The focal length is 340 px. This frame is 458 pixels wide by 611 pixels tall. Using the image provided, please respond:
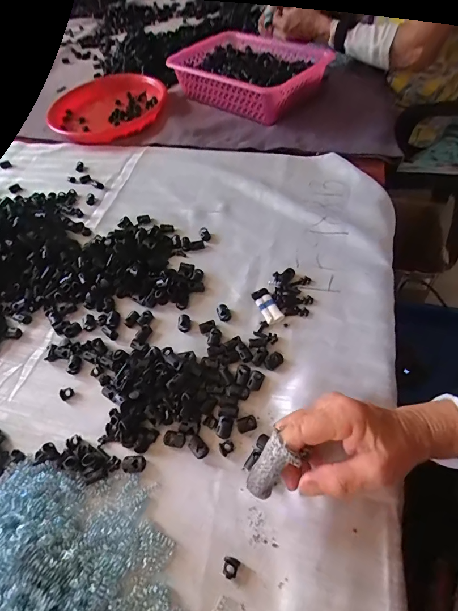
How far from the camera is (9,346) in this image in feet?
1.319

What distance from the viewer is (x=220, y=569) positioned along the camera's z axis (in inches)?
10.59

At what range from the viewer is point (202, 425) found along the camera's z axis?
1.097 feet

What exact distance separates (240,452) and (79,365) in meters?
0.198

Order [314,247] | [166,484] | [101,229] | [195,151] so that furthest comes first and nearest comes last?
1. [195,151]
2. [101,229]
3. [314,247]
4. [166,484]

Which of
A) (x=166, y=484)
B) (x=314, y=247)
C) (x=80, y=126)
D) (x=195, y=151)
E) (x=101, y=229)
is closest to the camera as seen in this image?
(x=166, y=484)

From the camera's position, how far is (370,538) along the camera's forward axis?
26.9 cm

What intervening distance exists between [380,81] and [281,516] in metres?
0.586

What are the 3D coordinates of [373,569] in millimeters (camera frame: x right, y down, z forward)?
(109, 200, 259)

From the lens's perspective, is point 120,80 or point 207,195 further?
point 120,80

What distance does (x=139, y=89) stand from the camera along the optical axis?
708mm

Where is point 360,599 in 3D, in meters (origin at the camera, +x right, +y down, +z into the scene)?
(0.095, 0.214, 0.249)

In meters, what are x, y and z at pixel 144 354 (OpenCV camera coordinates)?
(-0.091, 0.053, 0.372)

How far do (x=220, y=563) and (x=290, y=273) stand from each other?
0.297m

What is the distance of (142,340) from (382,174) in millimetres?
387

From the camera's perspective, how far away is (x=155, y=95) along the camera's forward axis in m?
0.692

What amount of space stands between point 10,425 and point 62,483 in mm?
92

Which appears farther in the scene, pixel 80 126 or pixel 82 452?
pixel 80 126

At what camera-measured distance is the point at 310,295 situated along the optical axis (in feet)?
1.330

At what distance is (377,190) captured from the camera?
45.0 cm

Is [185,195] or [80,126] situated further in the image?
[80,126]

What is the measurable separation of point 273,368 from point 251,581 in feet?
0.580

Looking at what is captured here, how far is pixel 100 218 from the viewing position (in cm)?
52.6
